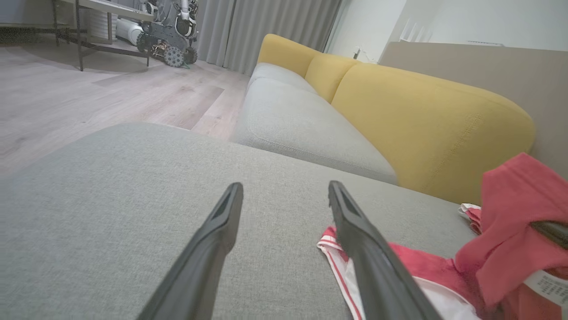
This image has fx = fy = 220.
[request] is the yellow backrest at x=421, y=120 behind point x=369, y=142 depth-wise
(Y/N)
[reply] N
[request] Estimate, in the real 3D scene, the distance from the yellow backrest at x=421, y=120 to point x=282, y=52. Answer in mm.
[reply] 2236 mm
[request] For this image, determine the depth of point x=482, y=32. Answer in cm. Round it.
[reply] 121 cm
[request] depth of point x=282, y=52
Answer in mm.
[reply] 2571 mm
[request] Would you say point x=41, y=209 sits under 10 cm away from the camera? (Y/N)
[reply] N
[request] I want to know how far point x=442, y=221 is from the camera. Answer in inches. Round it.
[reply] 17 in
